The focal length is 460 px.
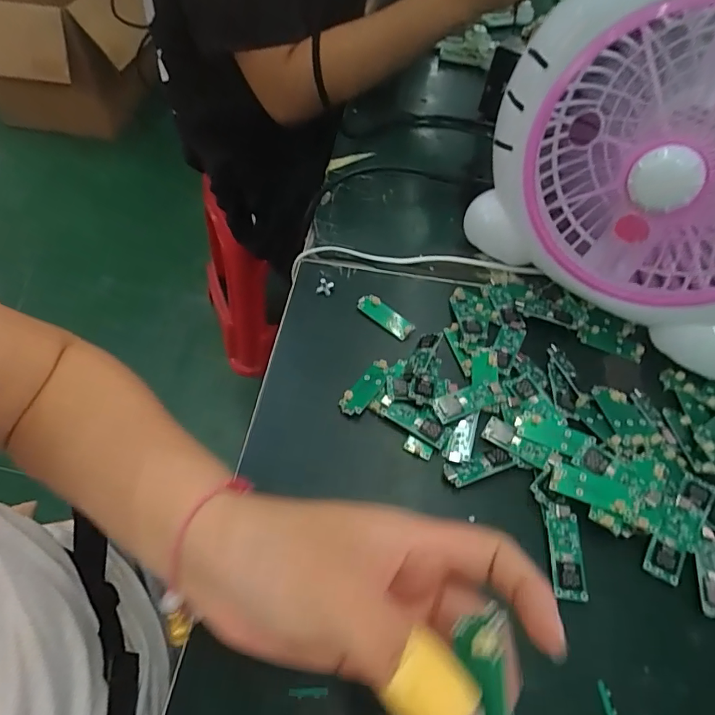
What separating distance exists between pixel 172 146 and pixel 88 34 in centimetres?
45.7

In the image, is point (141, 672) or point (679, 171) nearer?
point (679, 171)

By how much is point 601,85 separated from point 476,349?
0.746 ft

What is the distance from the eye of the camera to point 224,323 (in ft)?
3.81

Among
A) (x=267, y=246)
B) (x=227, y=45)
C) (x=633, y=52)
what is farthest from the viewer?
(x=267, y=246)

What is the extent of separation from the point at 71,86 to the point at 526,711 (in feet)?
6.67

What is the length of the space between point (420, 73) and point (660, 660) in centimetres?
63.5

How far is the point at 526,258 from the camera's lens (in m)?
0.40

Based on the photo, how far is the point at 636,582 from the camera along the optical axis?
0.27 metres

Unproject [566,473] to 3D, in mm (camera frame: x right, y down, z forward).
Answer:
(131, 73, 291)

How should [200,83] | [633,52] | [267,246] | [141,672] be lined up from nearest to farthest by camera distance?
[141,672], [633,52], [200,83], [267,246]

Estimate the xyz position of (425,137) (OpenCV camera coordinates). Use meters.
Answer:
(0.081, -0.261, 0.552)

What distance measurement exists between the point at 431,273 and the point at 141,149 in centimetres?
149.5

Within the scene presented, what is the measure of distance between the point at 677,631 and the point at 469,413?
164 mm

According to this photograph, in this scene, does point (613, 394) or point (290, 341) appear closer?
point (613, 394)

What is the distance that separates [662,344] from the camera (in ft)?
1.17

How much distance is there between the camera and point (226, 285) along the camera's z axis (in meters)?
1.11

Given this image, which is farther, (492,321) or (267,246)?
(267,246)

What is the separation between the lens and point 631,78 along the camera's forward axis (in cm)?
35.3

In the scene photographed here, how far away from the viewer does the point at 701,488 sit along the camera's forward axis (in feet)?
0.96

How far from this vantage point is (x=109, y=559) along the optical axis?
35.1 cm

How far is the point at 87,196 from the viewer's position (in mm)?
1633

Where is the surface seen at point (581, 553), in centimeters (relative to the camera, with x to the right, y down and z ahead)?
(13.2, 11.6, 27.3)
